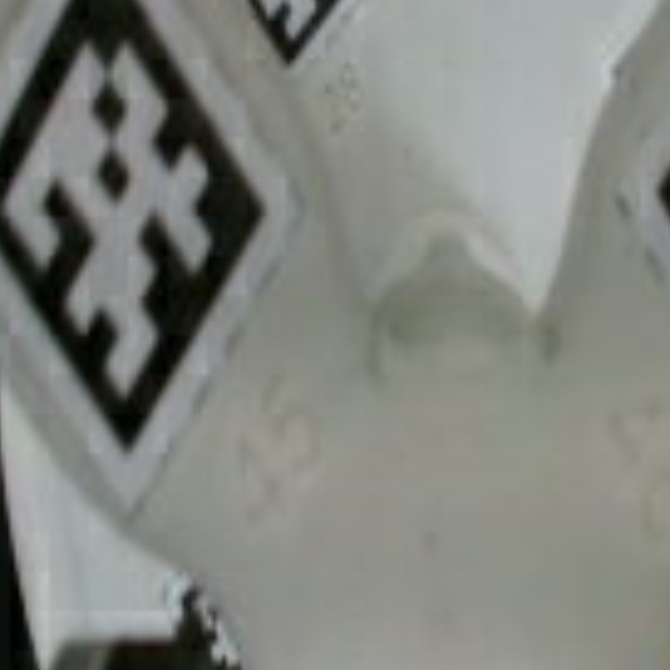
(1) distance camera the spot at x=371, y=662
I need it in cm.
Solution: 7.4 cm.
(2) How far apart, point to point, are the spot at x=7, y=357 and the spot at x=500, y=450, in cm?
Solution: 4.3 cm.
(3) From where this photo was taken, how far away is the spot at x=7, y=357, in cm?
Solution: 7.1 cm.
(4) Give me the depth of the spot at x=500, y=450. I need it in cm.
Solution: 7.0 cm.
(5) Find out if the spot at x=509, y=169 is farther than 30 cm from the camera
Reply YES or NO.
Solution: NO.
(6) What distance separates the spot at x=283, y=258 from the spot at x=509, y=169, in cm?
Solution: 12.2 cm.
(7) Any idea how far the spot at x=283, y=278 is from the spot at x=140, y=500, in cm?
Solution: 1.7 cm.
